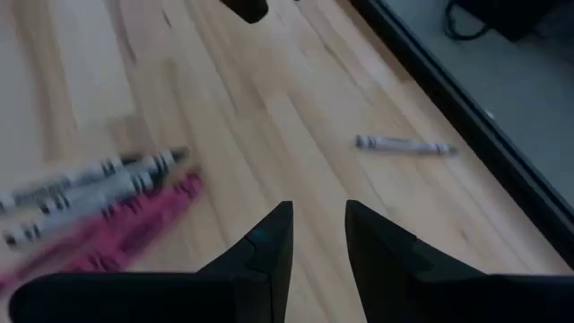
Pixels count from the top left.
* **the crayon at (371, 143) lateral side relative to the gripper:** right
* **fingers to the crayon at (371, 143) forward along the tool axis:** 13.8 centimeters
